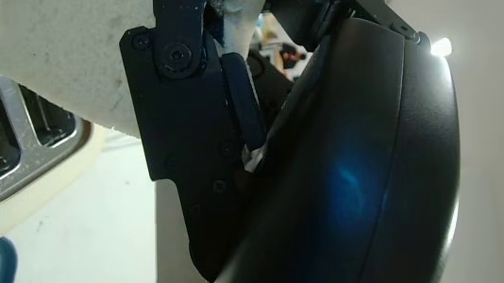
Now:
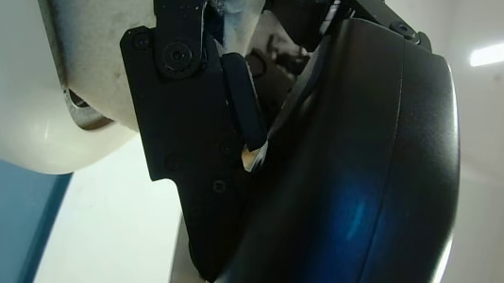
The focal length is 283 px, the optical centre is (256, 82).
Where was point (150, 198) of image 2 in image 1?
[115, 282]
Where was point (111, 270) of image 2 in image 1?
out of view
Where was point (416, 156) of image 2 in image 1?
on the gripper
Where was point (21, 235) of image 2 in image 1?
out of view
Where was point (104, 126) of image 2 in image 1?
[5, 200]
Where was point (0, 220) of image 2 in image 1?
out of view
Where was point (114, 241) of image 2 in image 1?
out of view
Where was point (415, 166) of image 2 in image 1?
on the gripper
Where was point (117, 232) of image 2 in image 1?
out of view
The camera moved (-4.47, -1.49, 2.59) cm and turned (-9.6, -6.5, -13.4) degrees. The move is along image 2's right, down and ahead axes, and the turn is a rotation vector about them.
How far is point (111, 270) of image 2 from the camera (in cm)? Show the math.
In image 1: out of view, so can't triangulate
Depth by eye ≈ 40.5 cm
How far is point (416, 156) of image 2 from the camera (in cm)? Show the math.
In image 1: it moves with the camera, so can't triangulate
Depth by eye ≈ 6.2 cm
